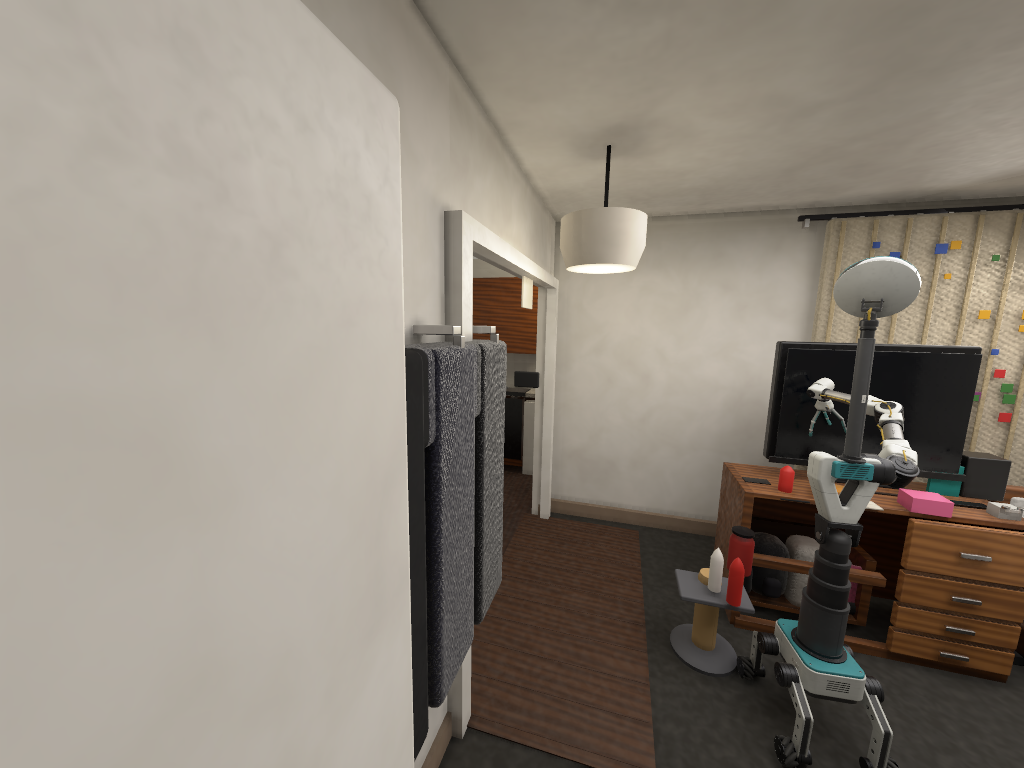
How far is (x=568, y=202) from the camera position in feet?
9.42

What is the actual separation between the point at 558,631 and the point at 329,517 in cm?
224.8

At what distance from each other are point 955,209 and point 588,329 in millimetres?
2529

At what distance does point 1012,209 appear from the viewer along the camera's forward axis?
2.48 meters

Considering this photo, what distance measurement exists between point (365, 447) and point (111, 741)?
0.32 m

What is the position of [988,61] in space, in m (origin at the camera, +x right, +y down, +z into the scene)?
(1.617, -1.094, 1.305)

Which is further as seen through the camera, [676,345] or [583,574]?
[676,345]

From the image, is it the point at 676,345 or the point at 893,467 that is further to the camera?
the point at 676,345

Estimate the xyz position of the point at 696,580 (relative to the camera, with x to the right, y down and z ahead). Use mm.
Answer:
(1005, 1070, 2096)

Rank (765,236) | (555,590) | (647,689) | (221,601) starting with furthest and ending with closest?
1. (765,236)
2. (555,590)
3. (647,689)
4. (221,601)

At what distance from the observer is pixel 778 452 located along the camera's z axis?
2416 millimetres

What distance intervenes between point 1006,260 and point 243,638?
13.756 feet

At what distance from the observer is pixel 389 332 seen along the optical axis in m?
0.58

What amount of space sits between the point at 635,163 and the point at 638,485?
260.5cm

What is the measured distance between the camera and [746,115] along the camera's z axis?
1.66m

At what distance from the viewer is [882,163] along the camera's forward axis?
6.914 feet

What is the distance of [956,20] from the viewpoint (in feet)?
3.73

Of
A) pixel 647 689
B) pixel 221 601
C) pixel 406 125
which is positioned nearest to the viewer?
pixel 221 601

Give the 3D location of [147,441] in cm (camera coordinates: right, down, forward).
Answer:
(-27.3, 4.3, 28.9)

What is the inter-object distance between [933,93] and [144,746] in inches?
104.41

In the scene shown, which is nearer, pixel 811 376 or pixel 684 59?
pixel 684 59

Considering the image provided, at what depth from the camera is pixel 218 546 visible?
34.6 cm

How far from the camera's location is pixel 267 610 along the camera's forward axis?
40.0cm
